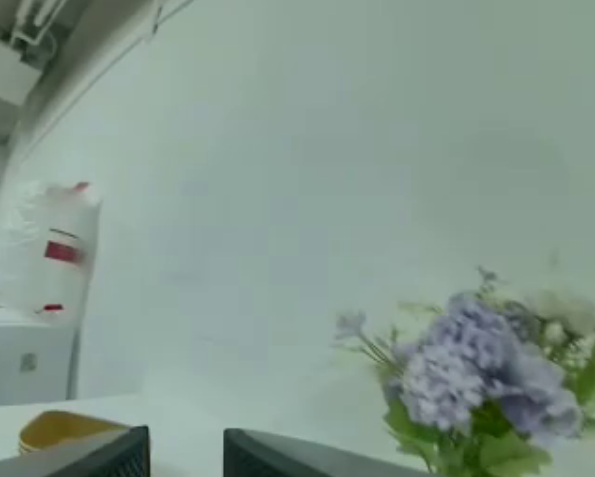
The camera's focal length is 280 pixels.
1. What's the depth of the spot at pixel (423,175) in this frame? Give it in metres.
Maybe 0.449 m.
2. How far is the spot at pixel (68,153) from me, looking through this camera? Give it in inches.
48.0 in.
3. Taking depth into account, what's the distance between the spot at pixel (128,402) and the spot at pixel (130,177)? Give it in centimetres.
Roughly 69.5 cm.
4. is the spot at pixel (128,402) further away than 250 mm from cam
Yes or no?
Yes
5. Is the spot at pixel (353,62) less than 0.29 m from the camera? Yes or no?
No
